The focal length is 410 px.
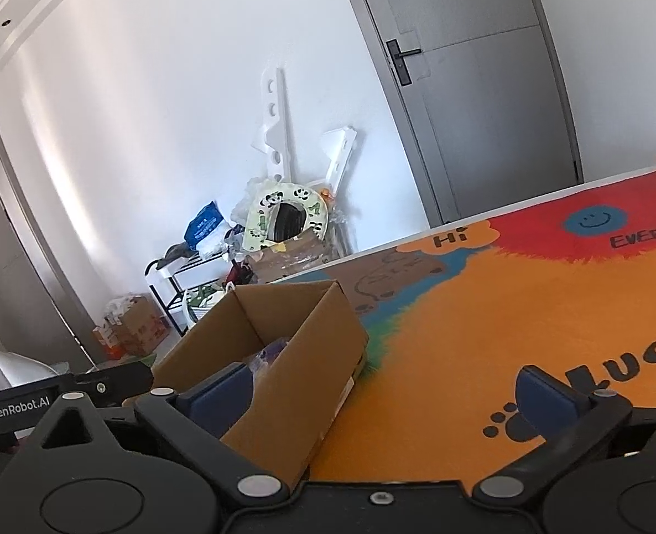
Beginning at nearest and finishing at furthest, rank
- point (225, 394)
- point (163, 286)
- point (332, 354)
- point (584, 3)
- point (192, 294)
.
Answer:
point (225, 394) < point (332, 354) < point (584, 3) < point (192, 294) < point (163, 286)

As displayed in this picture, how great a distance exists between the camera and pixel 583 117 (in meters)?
1.556

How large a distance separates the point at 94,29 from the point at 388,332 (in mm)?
2479

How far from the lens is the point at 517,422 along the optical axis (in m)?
0.283

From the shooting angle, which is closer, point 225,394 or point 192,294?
point 225,394

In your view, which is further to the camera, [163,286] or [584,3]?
[163,286]

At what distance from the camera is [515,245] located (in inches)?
20.18

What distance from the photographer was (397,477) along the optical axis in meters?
0.289

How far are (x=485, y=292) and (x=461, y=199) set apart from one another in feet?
5.548

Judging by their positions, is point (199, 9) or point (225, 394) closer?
point (225, 394)

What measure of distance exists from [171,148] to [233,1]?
85.9cm

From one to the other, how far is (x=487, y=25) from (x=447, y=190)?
0.864 metres

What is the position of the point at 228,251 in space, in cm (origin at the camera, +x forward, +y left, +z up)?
(197.5, 48.4, 7.6)

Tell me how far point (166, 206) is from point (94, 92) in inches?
33.73

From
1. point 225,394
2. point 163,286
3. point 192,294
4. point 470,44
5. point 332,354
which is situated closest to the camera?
point 225,394

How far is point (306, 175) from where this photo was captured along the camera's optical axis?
6.752 ft

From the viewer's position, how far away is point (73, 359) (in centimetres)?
259.5

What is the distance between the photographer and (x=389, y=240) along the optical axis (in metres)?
2.170

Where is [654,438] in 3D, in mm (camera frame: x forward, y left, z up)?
(56, -61, -33)

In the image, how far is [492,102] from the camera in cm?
176.8

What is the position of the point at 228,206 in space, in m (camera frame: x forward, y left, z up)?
(2.229, 0.555, 0.331)

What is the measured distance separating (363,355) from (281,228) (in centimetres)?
152.2

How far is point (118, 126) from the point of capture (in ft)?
6.908
